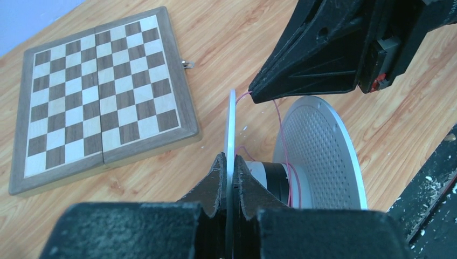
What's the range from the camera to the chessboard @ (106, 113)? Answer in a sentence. Measured from the camera, the chessboard @ (106, 113) is 14.3 inches away.
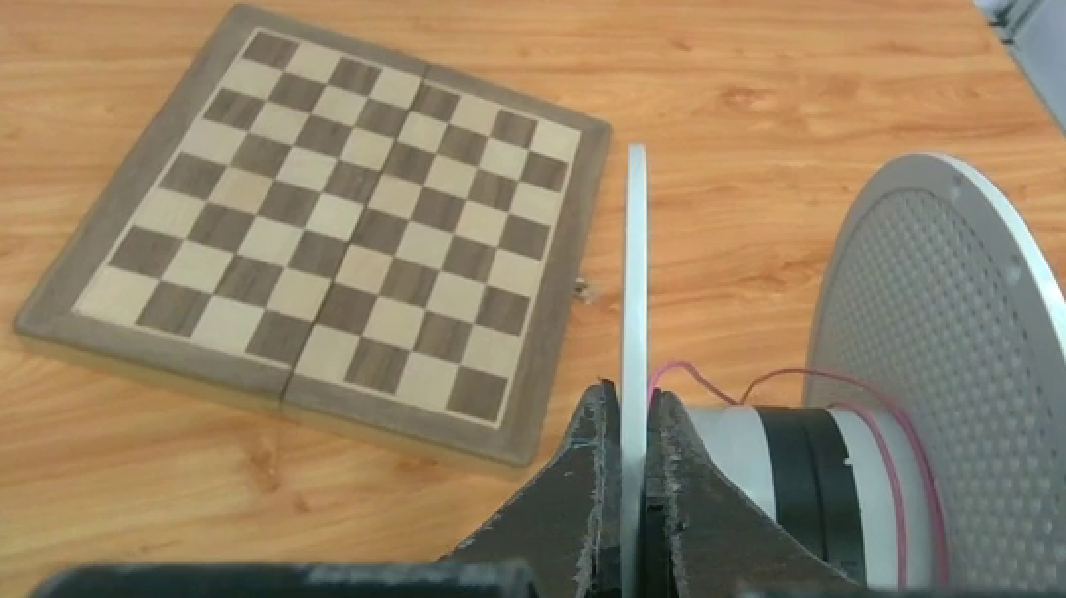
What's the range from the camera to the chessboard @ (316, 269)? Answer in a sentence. Measured from the camera, the chessboard @ (316, 269) is 20.3 inches away.
